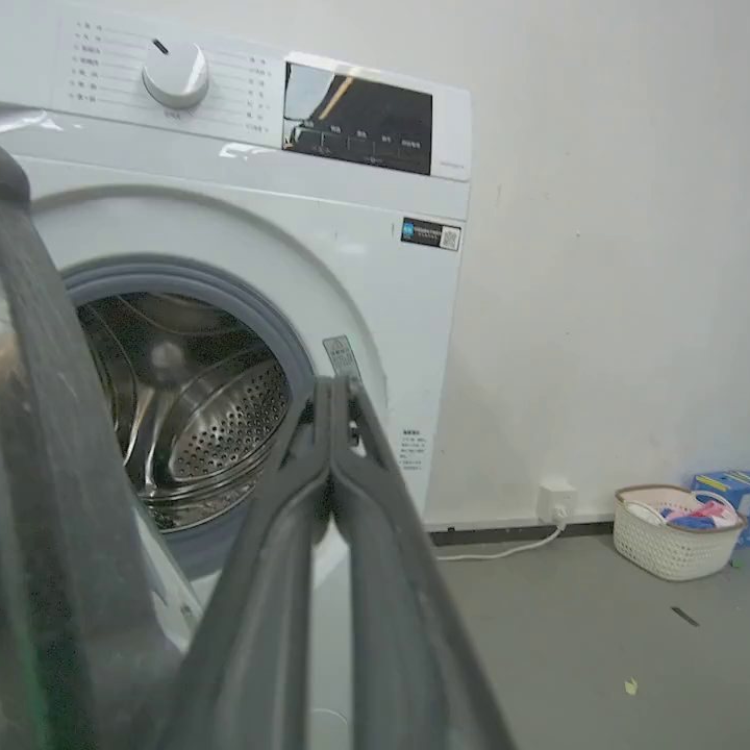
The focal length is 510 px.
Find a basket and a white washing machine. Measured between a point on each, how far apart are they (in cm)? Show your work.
Basket: at (677, 553), depth ≈ 121.3 cm
White washing machine: at (247, 168), depth ≈ 47.0 cm
Offset across the image ≈ 112.5 cm
Depth offset = 121.3 − 47.0 = 74.3 cm
Straight-line distance = √(offset across the image² + depth offset²) = √(112.5² + 74.3²) = 134.8 cm
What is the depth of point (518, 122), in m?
1.099
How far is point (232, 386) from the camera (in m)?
0.871
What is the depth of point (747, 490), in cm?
138.3
